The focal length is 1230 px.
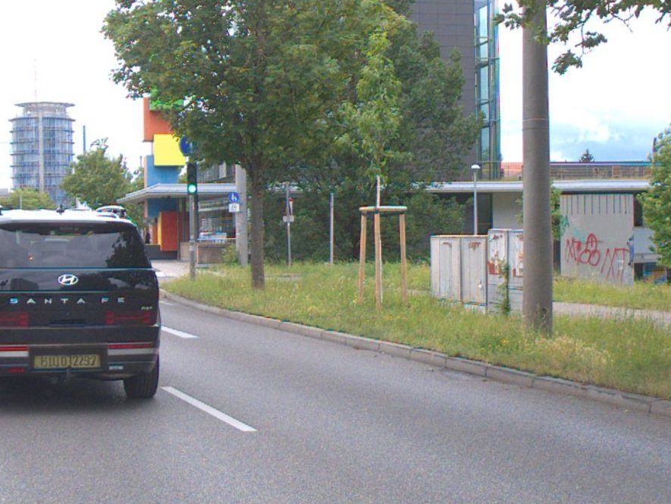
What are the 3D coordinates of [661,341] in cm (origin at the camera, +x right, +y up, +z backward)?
(373, -98, -1420)

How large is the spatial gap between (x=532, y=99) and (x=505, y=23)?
1718 millimetres

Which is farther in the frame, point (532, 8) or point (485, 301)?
point (485, 301)

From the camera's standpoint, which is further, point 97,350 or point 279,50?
point 279,50

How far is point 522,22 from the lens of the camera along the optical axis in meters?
14.3

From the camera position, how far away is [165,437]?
9267 mm

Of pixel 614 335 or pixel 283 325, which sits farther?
pixel 283 325

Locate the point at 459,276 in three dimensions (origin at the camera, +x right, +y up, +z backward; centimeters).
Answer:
(208, -39, -2069)

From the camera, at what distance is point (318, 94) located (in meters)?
29.5

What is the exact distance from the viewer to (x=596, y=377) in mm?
11971

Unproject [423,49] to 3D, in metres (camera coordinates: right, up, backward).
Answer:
(3.72, 8.08, -51.69)

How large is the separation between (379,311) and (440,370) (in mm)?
5068

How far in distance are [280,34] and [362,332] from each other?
33.7 feet

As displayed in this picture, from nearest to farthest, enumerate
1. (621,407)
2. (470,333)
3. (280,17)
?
(621,407) < (470,333) < (280,17)

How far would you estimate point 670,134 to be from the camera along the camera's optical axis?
50055 millimetres

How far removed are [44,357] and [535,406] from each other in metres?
4.28

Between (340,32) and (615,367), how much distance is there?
15645mm

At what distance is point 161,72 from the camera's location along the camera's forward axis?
27.5 metres

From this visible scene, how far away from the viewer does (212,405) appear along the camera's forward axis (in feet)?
35.9

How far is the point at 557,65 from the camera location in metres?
14.4

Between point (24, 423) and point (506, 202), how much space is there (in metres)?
58.5

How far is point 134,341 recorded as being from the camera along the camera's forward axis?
403 inches

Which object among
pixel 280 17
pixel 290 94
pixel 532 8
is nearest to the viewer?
pixel 532 8
